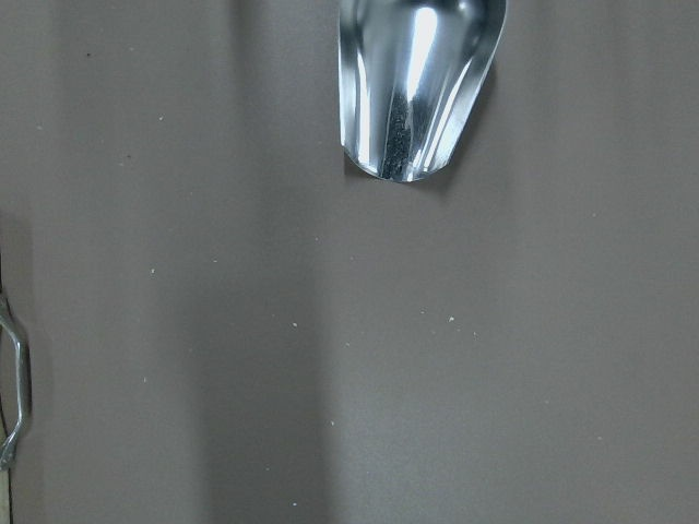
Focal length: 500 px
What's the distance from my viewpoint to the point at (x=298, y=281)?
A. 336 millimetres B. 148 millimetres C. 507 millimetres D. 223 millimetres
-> A.
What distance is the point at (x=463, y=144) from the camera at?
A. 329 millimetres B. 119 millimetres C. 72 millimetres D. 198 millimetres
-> A.
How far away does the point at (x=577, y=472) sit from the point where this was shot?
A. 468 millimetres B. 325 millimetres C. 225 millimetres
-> B.
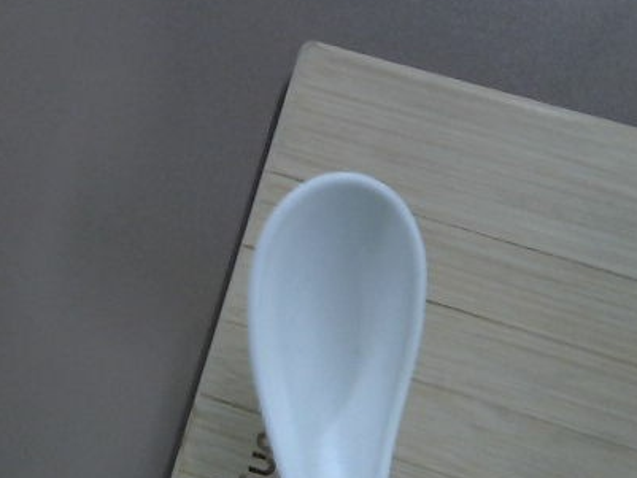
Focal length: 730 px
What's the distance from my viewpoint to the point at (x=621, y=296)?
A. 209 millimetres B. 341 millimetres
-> A.
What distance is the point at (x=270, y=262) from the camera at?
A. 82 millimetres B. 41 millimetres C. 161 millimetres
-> C.
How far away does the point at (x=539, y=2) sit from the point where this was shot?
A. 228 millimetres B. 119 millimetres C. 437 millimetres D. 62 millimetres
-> A.
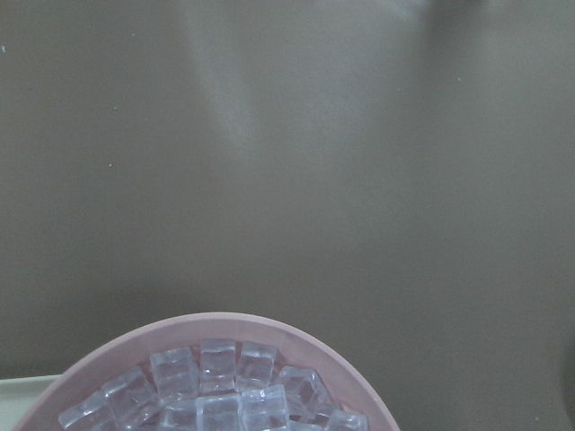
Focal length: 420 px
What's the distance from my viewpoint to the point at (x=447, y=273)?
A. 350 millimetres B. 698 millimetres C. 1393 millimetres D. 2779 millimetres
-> A.
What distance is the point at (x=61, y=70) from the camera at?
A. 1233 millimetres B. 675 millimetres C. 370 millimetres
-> C.
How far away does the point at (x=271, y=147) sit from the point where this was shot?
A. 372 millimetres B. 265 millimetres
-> A.
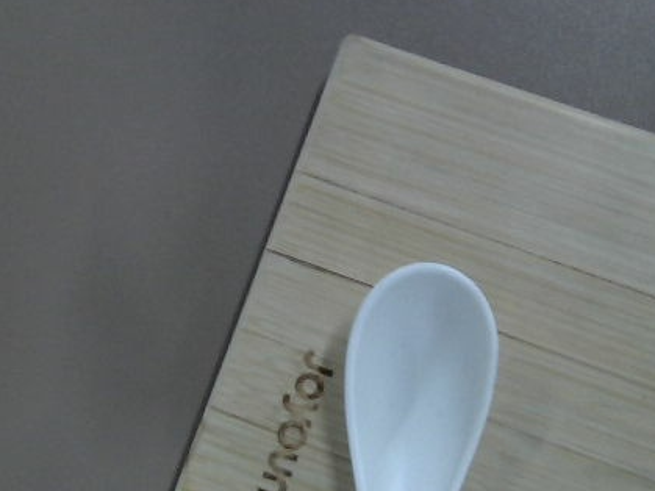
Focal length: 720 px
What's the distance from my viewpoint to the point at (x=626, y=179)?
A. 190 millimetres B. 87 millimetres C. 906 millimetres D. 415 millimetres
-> A.
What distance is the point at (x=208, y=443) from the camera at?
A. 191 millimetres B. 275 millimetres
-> A.
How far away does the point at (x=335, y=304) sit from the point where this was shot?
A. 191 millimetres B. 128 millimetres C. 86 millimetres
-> A.
